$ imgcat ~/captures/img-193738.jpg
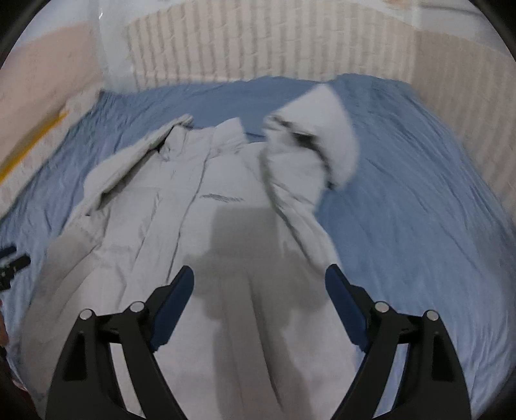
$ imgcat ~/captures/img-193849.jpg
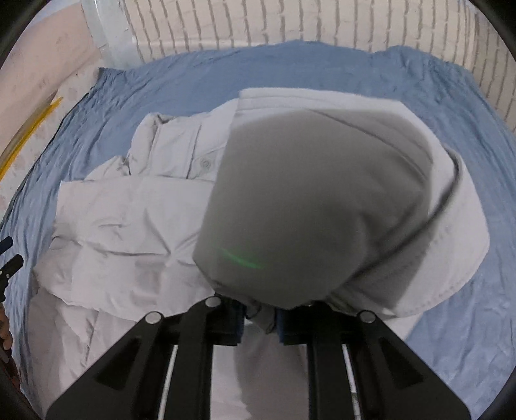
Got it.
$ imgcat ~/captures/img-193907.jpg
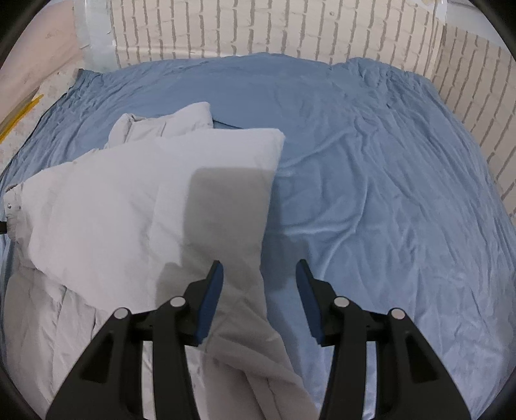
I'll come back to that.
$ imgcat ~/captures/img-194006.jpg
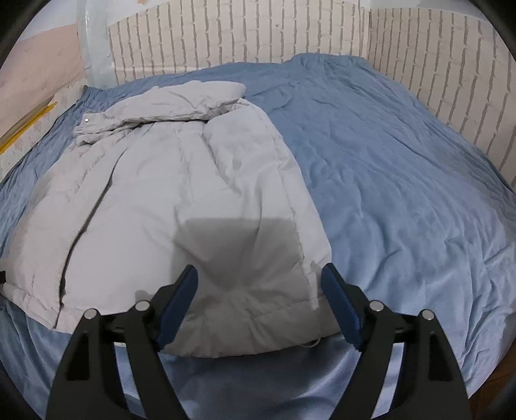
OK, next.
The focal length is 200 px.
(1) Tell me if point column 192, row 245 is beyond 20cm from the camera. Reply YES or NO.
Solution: NO
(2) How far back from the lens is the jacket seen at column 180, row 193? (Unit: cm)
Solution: Along the camera's viewing axis, the jacket seen at column 180, row 193 is 17.4cm out.
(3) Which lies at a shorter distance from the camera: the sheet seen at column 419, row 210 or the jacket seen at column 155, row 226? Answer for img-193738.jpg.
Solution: Of the sheet seen at column 419, row 210 and the jacket seen at column 155, row 226, the lower depth value goes to the jacket.
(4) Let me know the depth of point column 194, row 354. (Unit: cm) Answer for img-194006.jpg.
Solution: The distance between the camera and point column 194, row 354 comes out to 10.4cm.
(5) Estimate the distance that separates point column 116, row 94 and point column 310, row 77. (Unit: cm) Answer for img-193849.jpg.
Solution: Between point column 116, row 94 and point column 310, row 77, the distance is 81.1cm.
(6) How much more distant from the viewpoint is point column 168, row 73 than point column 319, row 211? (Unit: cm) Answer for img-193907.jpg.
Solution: The distance from the camera to point column 168, row 73 minus the distance to point column 319, row 211 comes out to 33.8cm.
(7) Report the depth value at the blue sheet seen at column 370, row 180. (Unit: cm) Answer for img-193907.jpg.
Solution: The range from the camera to the blue sheet seen at column 370, row 180 is 29.5cm.
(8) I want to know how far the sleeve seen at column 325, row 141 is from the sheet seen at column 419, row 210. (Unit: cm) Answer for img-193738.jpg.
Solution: The straight-line distance between the sleeve seen at column 325, row 141 and the sheet seen at column 419, row 210 is 31.0cm.
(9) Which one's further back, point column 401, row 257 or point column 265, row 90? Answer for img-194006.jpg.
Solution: As for point column 401, row 257 and point column 265, row 90, the farther away is point column 265, row 90.
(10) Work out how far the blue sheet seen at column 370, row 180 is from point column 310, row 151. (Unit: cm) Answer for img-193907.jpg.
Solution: A string stretched from the blue sheet seen at column 370, row 180 to point column 310, row 151 would measure 11.8cm.
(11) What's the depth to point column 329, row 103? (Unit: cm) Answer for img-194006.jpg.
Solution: From the look of it, point column 329, row 103 is 49.8cm from the camera.
